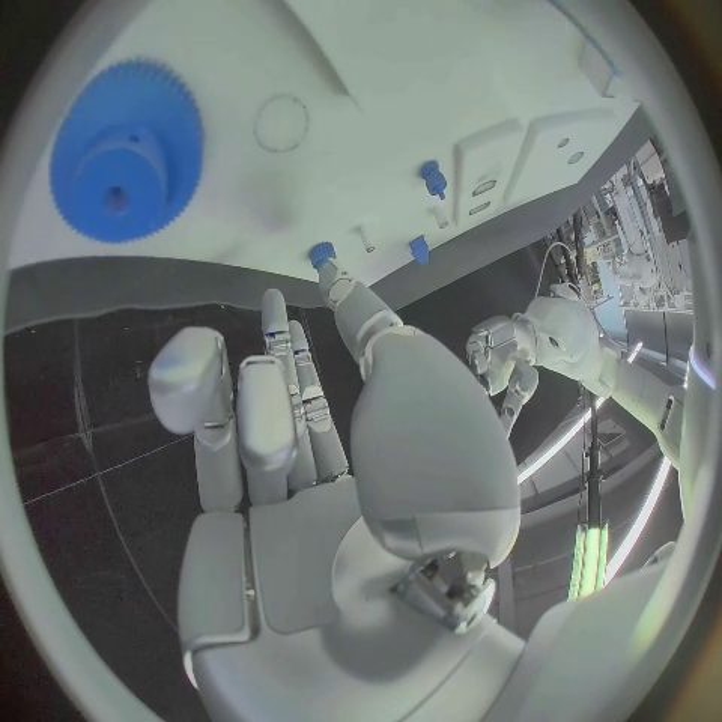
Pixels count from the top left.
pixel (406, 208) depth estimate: 15.3 cm
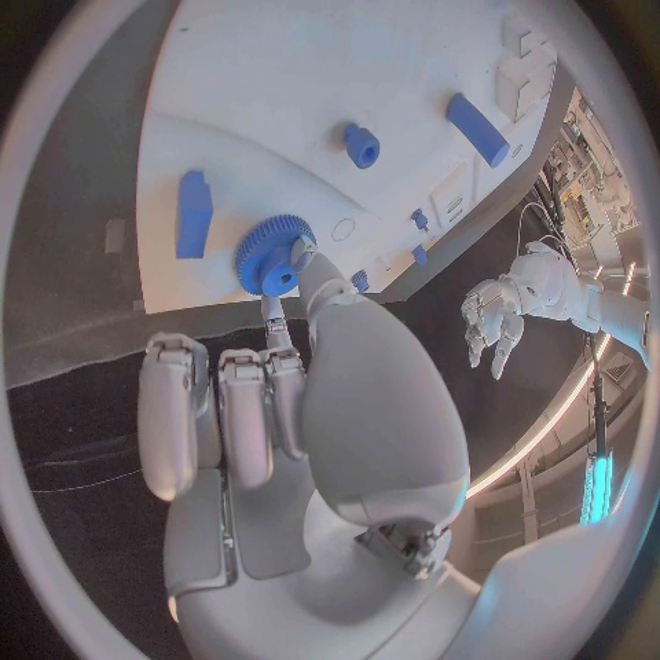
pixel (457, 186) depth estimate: 15.1 cm
